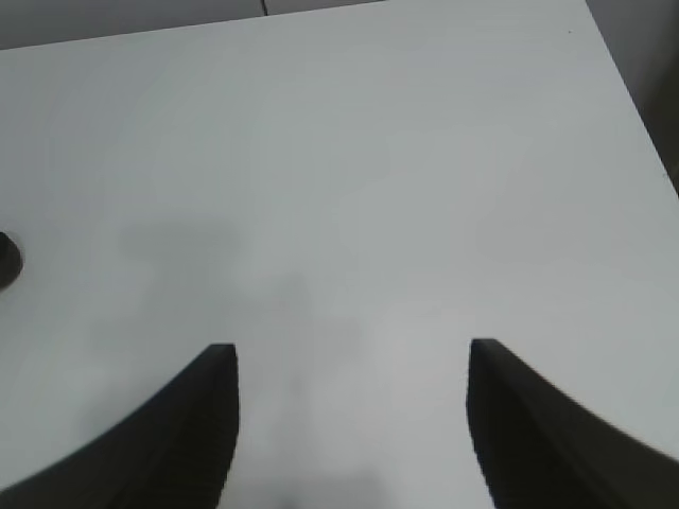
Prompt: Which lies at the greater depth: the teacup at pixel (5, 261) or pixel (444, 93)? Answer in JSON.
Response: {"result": "pixel (444, 93)"}

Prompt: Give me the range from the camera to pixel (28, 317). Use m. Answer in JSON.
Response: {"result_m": 0.394}

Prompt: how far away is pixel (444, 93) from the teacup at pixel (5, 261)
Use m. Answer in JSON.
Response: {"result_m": 0.387}

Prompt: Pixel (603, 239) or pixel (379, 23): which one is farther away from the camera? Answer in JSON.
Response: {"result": "pixel (379, 23)"}

